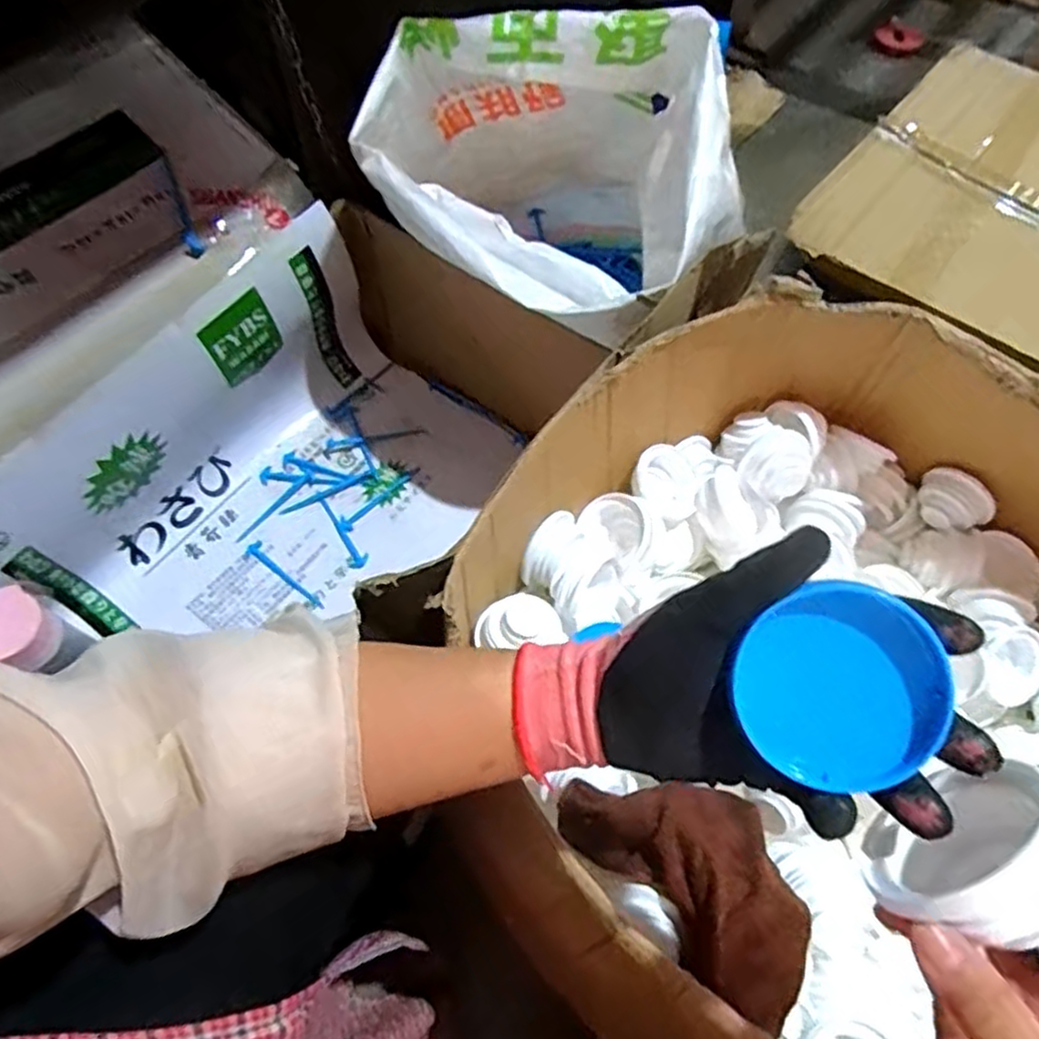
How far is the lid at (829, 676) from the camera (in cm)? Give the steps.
Endpoints: (729, 688), (954, 688)
True span ≈ 9.2 cm
Apparent span = 954 - 729 = 225 px
Focal length ≈ 720 px
Depth = focal length * true span / apparent span = 720 * 9.2 / 225 = 29.4 cm
